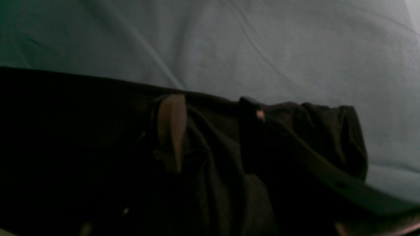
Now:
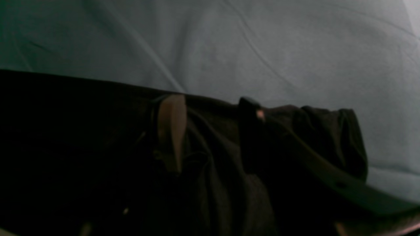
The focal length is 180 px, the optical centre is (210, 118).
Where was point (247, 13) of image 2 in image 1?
[247, 9]
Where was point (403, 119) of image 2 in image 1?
[403, 115]
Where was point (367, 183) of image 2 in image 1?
[366, 182]
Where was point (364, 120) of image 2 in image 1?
[364, 117]
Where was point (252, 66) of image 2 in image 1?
[251, 63]
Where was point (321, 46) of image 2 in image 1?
[321, 43]
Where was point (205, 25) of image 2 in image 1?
[205, 21]
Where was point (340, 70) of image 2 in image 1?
[340, 67]
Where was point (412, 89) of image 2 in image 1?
[413, 86]
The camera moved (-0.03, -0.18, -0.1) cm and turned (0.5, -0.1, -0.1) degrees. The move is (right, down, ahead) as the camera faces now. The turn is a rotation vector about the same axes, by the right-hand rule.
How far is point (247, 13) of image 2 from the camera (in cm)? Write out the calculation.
In image 1: (247, 9)
Lens distortion: small
With the camera's turn undone = (247, 9) rotated by (-0.5, 0.1, 0.1) degrees = (247, 11)
Shift in y = 11 − 13 = -2 px, too small to triangulate
Estimated depth ≈ 26.7 cm
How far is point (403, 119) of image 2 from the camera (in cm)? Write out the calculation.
In image 1: (403, 115)
Lens distortion: small
With the camera's turn undone = (403, 115) rotated by (-0.5, 0.1, 0.1) degrees = (404, 117)
Shift in y = 117 − 119 = -2 px, too small to triangulate
Estimated depth ≈ 24.8 cm
